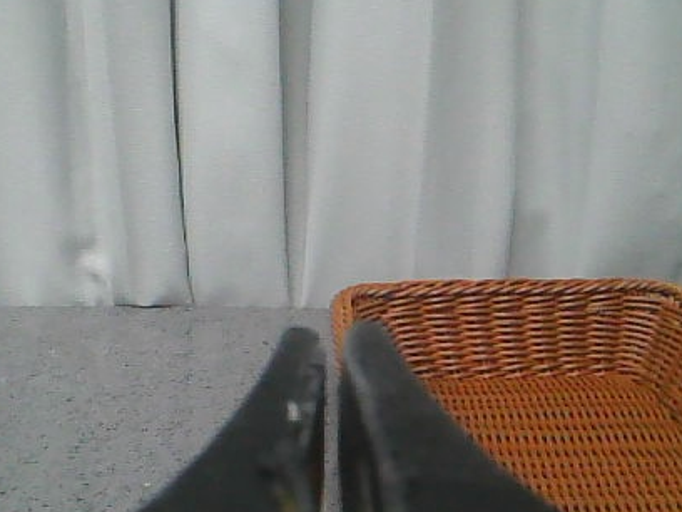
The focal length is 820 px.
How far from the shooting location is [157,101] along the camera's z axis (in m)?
0.611

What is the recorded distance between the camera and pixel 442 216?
657mm

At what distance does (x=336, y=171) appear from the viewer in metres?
0.641

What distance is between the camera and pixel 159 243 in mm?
653

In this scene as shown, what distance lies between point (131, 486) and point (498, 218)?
0.352 m

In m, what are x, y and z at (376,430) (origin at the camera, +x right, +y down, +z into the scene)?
(0.004, 0.017, 0.085)

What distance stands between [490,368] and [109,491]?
0.249 meters

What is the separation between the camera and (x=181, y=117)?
24.58 inches

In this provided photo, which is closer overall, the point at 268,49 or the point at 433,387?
the point at 433,387

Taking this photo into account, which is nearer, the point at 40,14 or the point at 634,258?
the point at 40,14

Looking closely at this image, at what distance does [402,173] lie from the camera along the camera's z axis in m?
0.641

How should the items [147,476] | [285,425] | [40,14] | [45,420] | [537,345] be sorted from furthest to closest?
[40,14] > [537,345] > [45,420] > [147,476] > [285,425]

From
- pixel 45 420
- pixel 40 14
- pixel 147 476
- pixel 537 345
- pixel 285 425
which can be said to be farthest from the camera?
pixel 40 14

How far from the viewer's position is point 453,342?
551mm

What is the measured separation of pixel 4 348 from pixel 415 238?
0.320 m

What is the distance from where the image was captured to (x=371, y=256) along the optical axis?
2.201 feet

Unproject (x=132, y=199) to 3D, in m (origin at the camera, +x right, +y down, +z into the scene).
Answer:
(-0.161, -0.043, 0.636)

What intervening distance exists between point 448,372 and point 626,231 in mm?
204

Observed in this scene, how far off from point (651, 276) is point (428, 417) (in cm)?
62.6

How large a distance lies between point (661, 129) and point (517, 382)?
0.741ft

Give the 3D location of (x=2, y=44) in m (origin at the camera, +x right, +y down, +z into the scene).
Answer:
(-0.251, -0.157, 0.601)

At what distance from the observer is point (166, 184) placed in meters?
0.634

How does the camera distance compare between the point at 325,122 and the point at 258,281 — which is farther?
the point at 258,281
